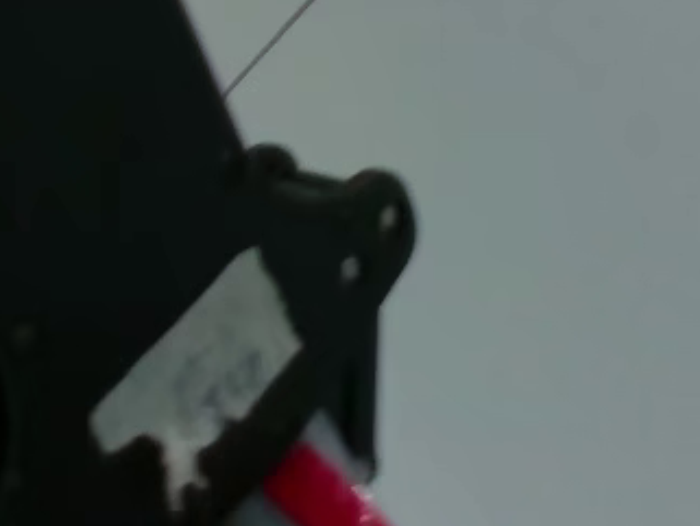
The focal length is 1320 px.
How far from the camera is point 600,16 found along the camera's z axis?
445 millimetres

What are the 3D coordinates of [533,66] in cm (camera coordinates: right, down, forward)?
(6.4, -6.8, 46.1)

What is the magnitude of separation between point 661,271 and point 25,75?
34.4cm

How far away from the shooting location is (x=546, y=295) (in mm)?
451

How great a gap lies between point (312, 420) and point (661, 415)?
0.30 m

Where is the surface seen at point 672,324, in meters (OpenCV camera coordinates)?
(0.100, 0.019, 0.422)

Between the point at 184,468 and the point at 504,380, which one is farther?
the point at 504,380

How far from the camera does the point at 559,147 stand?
0.45 meters

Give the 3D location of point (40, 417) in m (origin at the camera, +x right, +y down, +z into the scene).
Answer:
(-0.027, 0.014, 0.115)

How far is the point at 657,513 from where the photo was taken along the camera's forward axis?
1.387 ft

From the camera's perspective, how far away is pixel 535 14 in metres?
0.46

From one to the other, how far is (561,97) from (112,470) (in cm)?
35.2

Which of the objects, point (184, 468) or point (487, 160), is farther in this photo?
point (487, 160)

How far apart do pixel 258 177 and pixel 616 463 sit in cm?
32.9

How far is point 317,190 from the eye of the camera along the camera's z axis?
0.432 ft

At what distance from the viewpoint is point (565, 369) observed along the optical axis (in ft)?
1.46

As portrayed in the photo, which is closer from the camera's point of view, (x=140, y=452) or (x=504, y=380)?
(x=140, y=452)

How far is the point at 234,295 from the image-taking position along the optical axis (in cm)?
12.6

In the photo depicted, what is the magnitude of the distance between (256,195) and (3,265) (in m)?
0.03

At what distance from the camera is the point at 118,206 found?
0.376 feet
